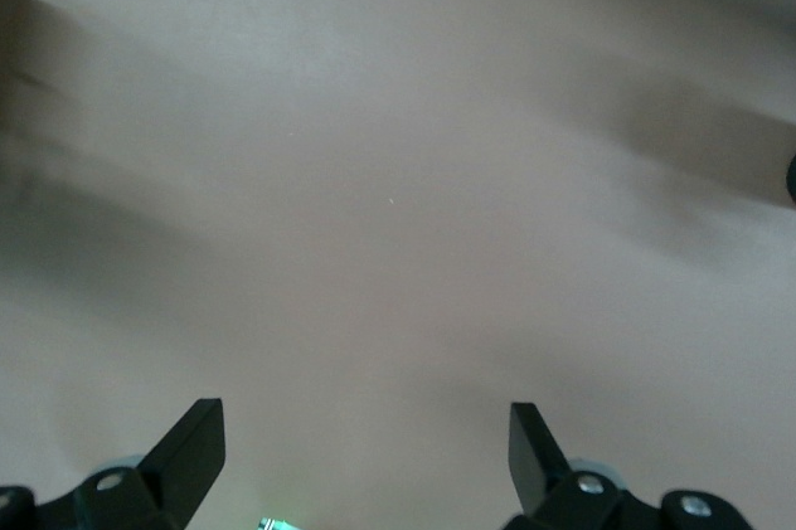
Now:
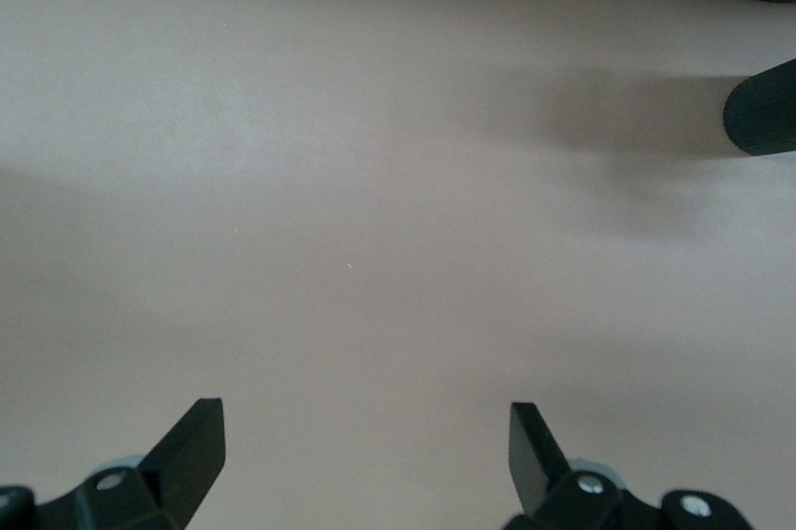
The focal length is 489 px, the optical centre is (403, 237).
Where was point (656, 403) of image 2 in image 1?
[632, 409]
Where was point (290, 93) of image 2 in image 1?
[383, 12]
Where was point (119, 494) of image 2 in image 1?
on the gripper
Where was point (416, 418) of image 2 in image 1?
[409, 361]
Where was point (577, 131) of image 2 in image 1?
[648, 137]
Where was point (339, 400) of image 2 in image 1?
[342, 324]
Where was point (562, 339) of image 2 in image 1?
[567, 328]
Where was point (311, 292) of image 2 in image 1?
[346, 215]
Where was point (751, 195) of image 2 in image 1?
[786, 248]
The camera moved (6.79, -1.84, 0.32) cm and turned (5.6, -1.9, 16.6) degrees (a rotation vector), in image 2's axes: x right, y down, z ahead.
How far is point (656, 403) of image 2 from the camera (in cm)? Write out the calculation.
In image 1: (632, 409)
Lens distortion: small
With the camera's turn undone = (632, 409) rotated by (-5.6, 1.9, -16.6) degrees = (709, 388)
Disparity in x = 709 - 656 = 53 px
Pixels from centre = 709 - 403 = 306 px
Depth = (focal length * move right - pixels from centre * move ahead) / disparity = (489 * 6.79 - 306 * 0.32) / 53 = (3320.31 - 97.92) / 53 = 3222.39 / 53 = 60.8 cm
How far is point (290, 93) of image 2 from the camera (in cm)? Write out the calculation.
In image 1: (383, 12)
Lens distortion: small
With the camera's turn undone = (383, 12) rotated by (-5.6, 1.9, -16.6) degrees = (345, 79)
Disparity in x = 345 - 290 = 55 px
Pixels from centre = 345 - 403 = -58 px
Depth = (focal length * move right - pixels from centre * move ahead) / disparity = (489 * 6.79 - (-58) * 0.32) / 55 = (3320.31 - (-18.56)) / 55 = 3338.87 / 55 = 60.7 cm
